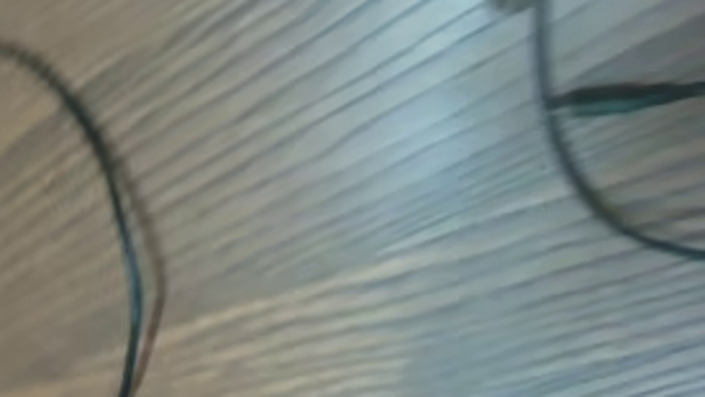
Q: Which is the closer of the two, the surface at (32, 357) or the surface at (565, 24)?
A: The surface at (565, 24).
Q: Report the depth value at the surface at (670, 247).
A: 31.5 centimeters.
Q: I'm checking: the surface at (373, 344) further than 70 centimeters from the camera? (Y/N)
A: N.
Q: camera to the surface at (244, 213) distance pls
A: 35.8 centimeters.
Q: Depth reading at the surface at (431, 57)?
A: 32.0 centimeters.
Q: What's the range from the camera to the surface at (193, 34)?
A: 34.4 centimeters.
